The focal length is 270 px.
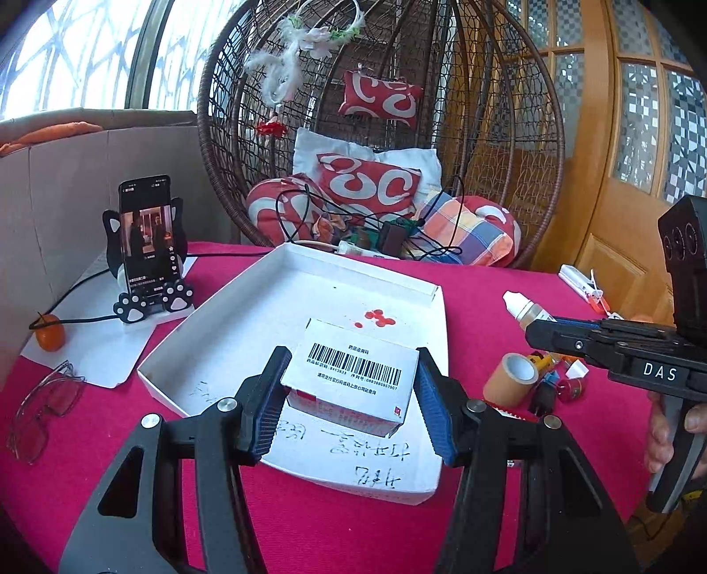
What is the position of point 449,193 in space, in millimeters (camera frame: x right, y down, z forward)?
(389, -374, 969)

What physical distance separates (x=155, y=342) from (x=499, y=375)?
373 millimetres

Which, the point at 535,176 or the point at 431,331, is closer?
the point at 431,331

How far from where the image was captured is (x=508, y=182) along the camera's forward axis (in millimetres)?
749

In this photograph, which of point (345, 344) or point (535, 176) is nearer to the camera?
point (345, 344)

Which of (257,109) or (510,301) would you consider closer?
(510,301)

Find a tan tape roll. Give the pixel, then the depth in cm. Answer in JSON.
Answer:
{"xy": [510, 379], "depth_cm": 23.1}

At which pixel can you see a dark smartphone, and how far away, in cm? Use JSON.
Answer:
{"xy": [146, 233], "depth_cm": 25.5}

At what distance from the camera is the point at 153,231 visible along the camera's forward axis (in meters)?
0.26

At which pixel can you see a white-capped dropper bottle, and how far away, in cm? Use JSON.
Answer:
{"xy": [523, 306], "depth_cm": 15.9}

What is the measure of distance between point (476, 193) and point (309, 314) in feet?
2.72

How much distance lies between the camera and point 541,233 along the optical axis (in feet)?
1.97

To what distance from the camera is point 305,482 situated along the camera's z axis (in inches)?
6.42

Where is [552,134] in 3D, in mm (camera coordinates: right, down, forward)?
(610, -465, 546)

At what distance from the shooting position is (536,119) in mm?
587

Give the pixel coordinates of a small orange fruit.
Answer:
(49,337)

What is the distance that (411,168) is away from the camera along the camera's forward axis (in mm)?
931

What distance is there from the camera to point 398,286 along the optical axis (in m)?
0.40

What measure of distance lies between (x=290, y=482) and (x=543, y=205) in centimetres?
85.0

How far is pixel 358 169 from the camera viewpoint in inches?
33.75

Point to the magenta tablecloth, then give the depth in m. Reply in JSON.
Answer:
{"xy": [332, 520], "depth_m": 0.139}

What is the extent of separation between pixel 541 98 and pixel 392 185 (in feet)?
2.04

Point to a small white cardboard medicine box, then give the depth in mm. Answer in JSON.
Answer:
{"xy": [353, 379], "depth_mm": 98}
